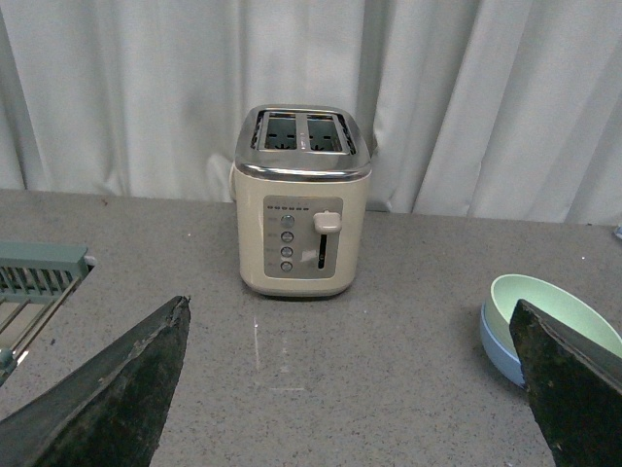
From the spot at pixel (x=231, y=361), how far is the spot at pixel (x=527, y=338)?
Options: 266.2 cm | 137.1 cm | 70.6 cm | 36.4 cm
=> 36.4 cm
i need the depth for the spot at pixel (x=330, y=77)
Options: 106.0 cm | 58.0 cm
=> 58.0 cm
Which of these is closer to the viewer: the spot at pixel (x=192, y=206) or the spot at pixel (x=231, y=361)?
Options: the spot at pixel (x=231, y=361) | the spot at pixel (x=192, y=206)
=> the spot at pixel (x=231, y=361)
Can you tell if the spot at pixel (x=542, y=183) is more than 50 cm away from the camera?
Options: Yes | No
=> Yes
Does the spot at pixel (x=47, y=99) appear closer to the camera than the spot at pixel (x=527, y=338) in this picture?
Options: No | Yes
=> No
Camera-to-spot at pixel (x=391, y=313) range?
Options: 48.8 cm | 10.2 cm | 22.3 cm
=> 48.8 cm
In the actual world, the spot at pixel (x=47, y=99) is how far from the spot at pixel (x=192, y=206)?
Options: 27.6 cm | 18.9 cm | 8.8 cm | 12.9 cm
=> 27.6 cm
